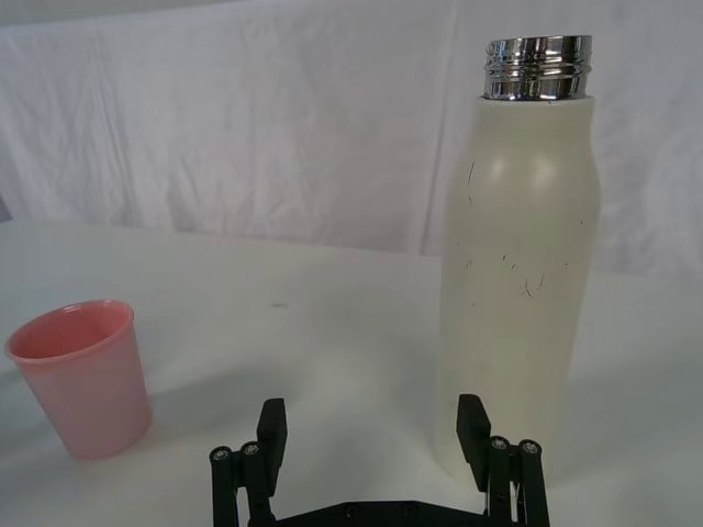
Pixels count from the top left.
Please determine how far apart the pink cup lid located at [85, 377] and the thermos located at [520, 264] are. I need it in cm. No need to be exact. 24 centimeters
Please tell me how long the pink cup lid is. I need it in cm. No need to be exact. 10 centimeters
